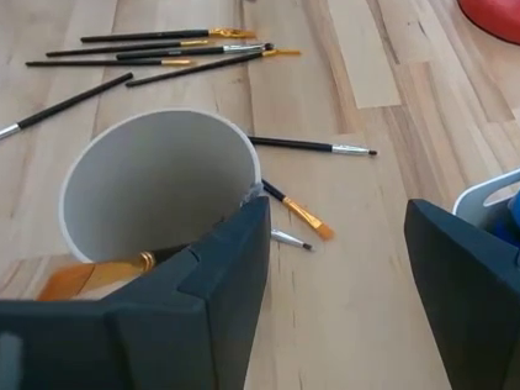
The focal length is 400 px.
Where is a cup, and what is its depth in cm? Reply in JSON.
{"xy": [163, 178], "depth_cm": 22.5}
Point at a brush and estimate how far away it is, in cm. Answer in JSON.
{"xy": [322, 228], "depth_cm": 29.0}
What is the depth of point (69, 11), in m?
0.426
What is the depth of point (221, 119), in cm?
19.1
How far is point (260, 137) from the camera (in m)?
0.335
